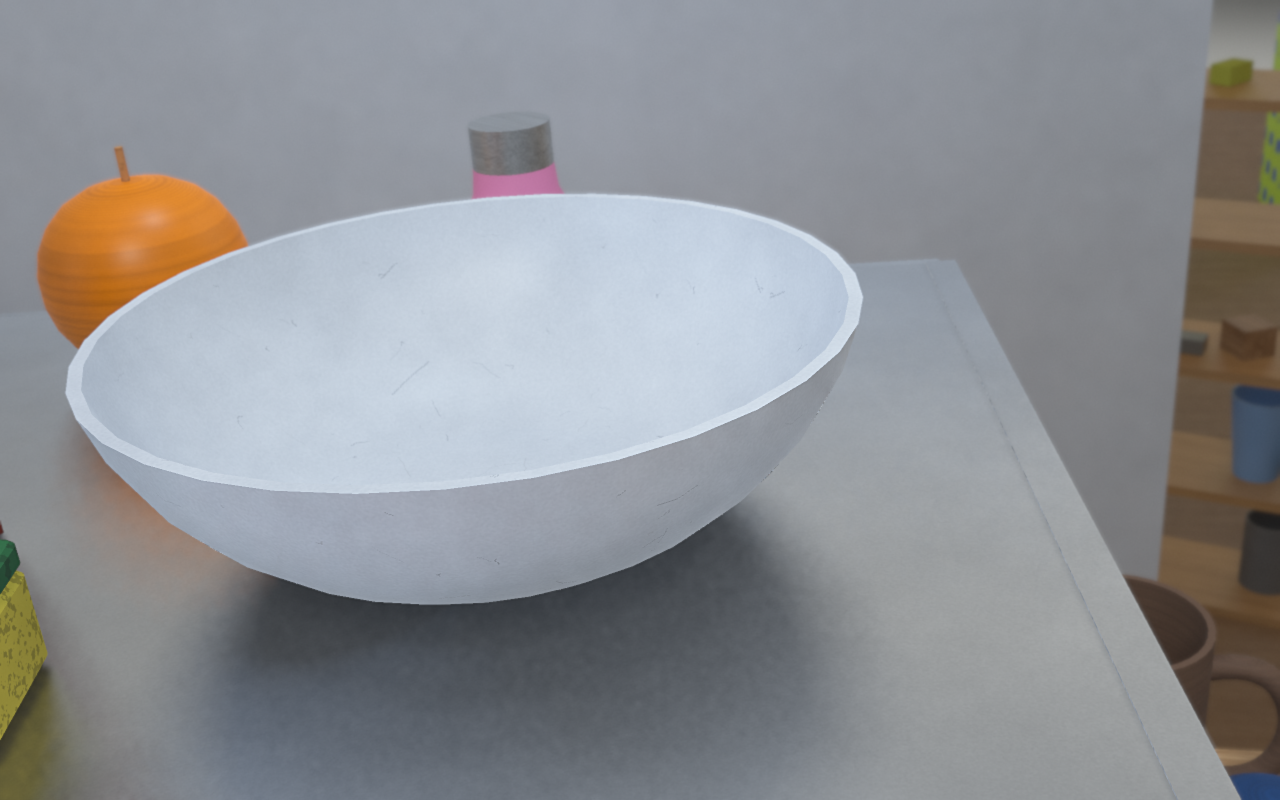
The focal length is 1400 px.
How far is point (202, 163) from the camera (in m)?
0.992
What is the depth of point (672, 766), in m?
0.244
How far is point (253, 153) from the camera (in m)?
0.981
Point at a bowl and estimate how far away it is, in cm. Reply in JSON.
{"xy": [470, 389], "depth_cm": 37.6}
